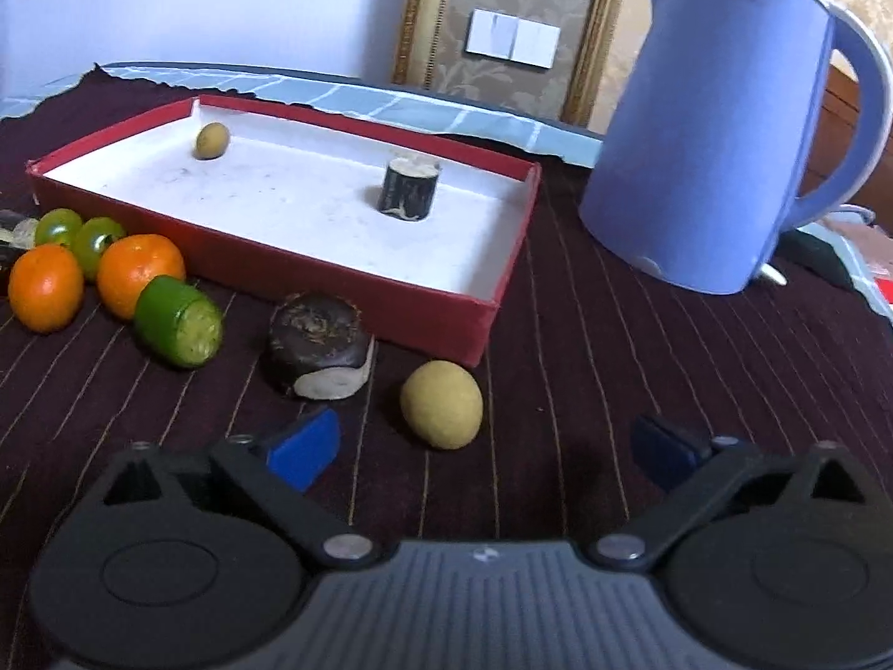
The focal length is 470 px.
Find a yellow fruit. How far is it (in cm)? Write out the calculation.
Pixel: (442, 398)
Endpoints: (412, 373), (475, 436)
Size in the image = sqrt((475 - 412)**2 + (436 - 373)**2) = 89 px
Actual size ~ 3.0 cm
Depth = focal length * actual size / size in the image = 470 * 3.0 / 89 = 15.8 cm
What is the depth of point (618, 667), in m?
0.036
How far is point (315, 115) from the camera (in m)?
0.337
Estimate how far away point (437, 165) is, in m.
0.283
